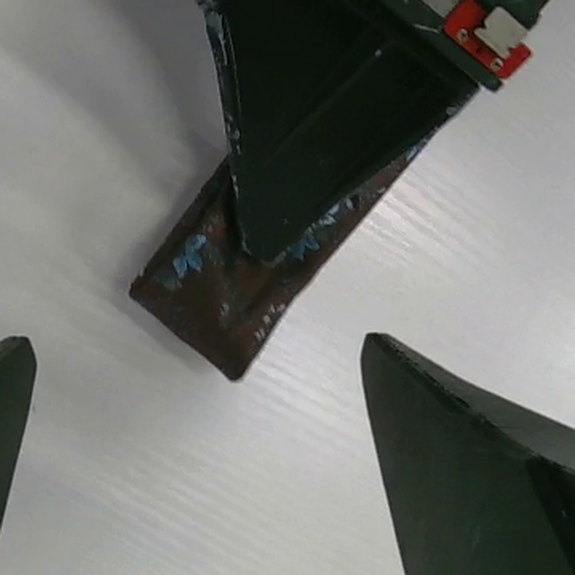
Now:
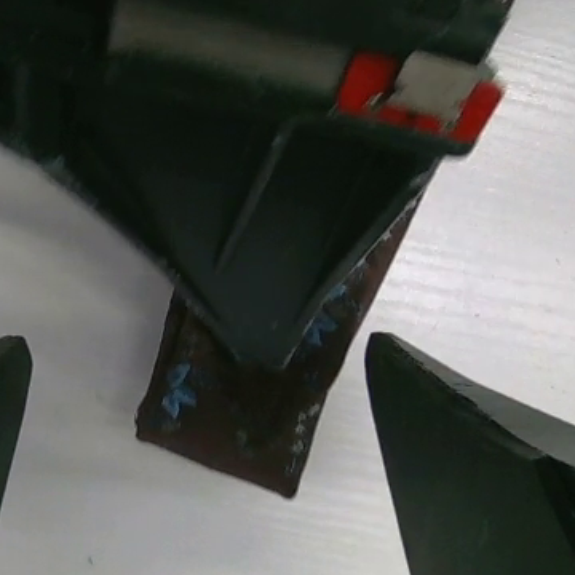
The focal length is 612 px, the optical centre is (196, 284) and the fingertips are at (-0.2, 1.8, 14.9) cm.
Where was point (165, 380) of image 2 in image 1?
[183, 244]
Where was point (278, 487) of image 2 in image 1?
[227, 369]
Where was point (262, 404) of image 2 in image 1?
[247, 289]
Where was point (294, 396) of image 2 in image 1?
[272, 289]
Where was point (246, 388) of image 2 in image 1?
[240, 271]
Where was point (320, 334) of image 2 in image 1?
[304, 250]
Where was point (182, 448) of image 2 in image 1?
[169, 308]
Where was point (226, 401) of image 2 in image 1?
[222, 277]
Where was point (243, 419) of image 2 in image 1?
[230, 295]
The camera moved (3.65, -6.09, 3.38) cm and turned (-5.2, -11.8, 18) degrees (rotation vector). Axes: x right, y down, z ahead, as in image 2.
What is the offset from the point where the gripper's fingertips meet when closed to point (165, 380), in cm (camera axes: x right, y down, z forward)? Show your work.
Same point in image 1: (183, 244)
Lens distortion: small
Without the rotation = (183, 244) rotated by (5.2, 11.8, -18) degrees = (288, 174)
Shift in y = 174 − 380 = -206 px
Pixels from centre = 174 − 284 = -110 px
Depth = (focal length × move down − pixels from centre × move ahead) ÷ shift = (612 × (-6.09) − (-110) × 3.38) ÷ (-206) = (-3727.08 − (-371.8)) ÷ (-206) = -3355.28 ÷ (-206) = 16.3 cm
Right of the camera = (x − centre x) × depth ÷ focal length = (165 − 196) × 16.3 ÷ 612 = -0.8 cm
Down from the camera = (y − centre y) × depth ÷ focal length = (380 − 284) × 16.3 ÷ 612 = 2.6 cm
Offset = (right, down, depth) − fingertips = (-0.8, 2.6, 16.3) − (-0.2, 1.8, 14.9) = (-0.6, 0.8, 1.4) cm
Between the fingers? maybe
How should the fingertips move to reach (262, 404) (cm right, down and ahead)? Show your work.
Same point in image 1: (247, 289)
Lens distortion: small
Without the rotation = (247, 289) rotated by (5.2, 11.8, -18) degrees = (367, 196)
Shift in y = 196 − 404 = -208 px
Pixels from centre = 196 − 284 = -88 px
Depth = (focal length × move down − pixels from centre × move ahead) ÷ shift = (612 × (-6.09) − (-88) × 3.38) ÷ (-208) = (-3727.08 − (-297.44)) ÷ (-208) = -3429.64 ÷ (-208) = 16.5 cm
Right of the camera = (x − centre x) × depth ÷ focal length = (262 − 196) × 16.5 ÷ 612 = 1.8 cm
Down from the camera = (y − centre y) × depth ÷ focal length = (404 − 284) × 16.5 ÷ 612 = 3.2 cm
Offset = (right, down, depth) − fingertips = (1.8, 3.2, 16.5) − (-0.2, 1.8, 14.9) = (2.0, 1.4, 1.6) cm
Between the fingers? no
